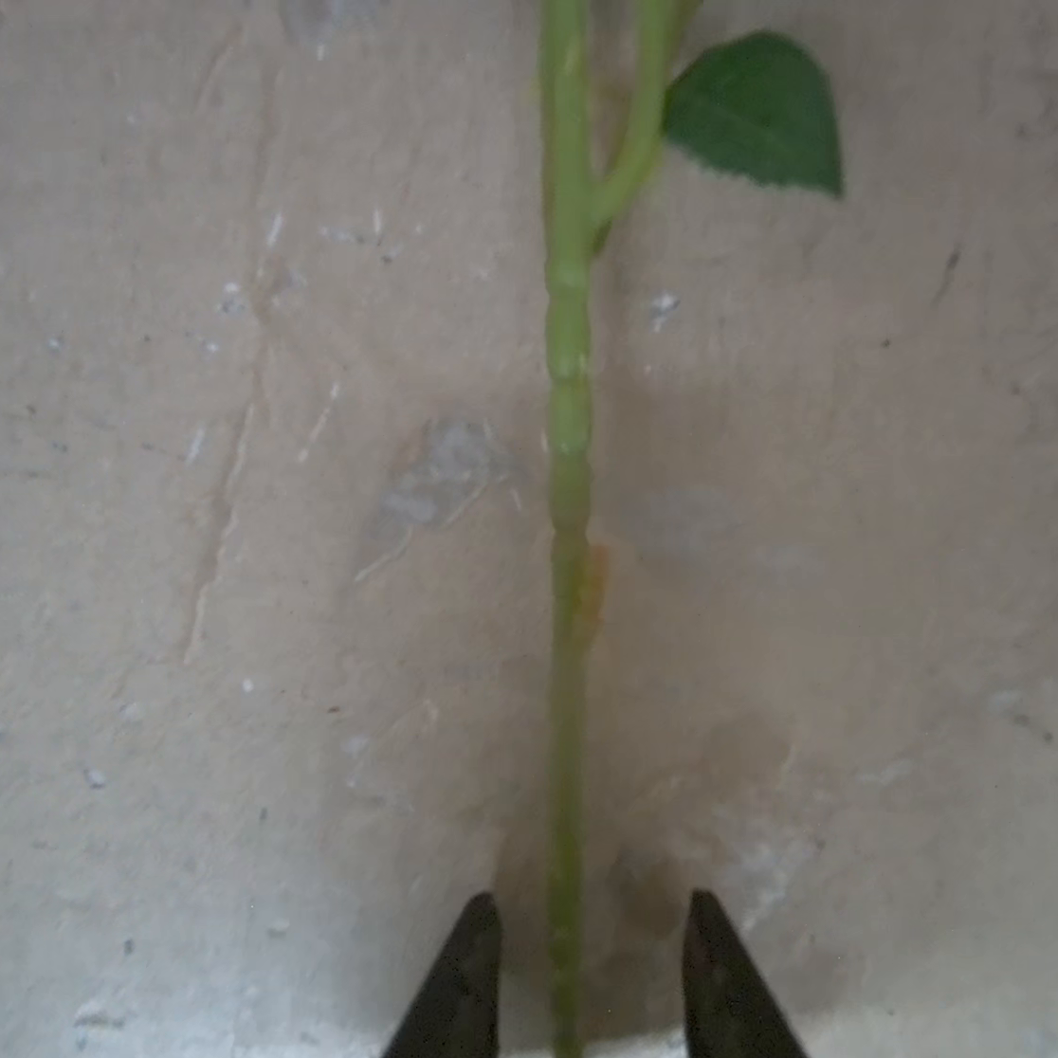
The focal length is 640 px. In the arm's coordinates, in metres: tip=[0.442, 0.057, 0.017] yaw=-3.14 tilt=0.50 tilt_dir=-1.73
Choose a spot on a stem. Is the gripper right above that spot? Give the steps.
Stem: pixel (567, 1036)
Going straight down, the gripper lands at: (587, 916)
Gap right in the image ≈ -0.003 m
Gap up in the image ≈ -0.018 m
Image right, in the arm's axes = (cos(yaw), sin(yaw)) = (cos(-3.14), sin(-3.14)) = (-1.000, -0.002)
Image up, in the arm's axes = (-sin(yaw), cos(yaw)) = (0.002, -1.000)
Move = gap right · image right + gap up · image up = -0.003 · (-1.000, -0.002) + (-0.018) · (0.002, -1.000) = (0.003, 0.018) m
New position = tip + move = (0.442, 0.057) + (0.003, 0.018) = (0.445, 0.075) m
Distance to move = √(0.003² + 0.018²) = 0.018 m
Lined up (within 0.02 m)? 0.018 < 0.02, so yes
